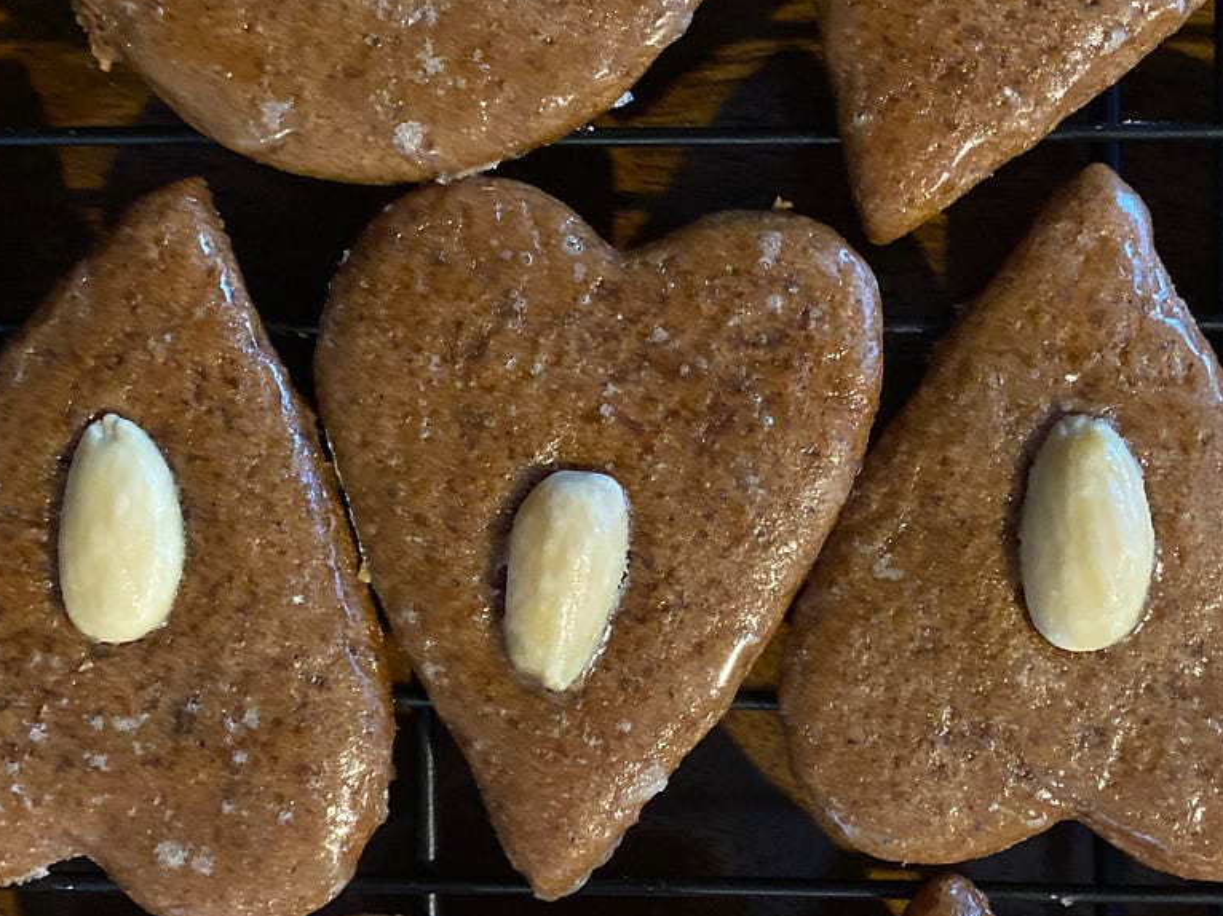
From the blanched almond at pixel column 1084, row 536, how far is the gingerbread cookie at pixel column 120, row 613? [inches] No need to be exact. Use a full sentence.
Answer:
The blanched almond at pixel column 1084, row 536 and the gingerbread cookie at pixel column 120, row 613 are 3 inches apart.
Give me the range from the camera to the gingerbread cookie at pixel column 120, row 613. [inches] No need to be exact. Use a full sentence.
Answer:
In this image, the depth of the gingerbread cookie at pixel column 120, row 613 is roughly 7 inches.
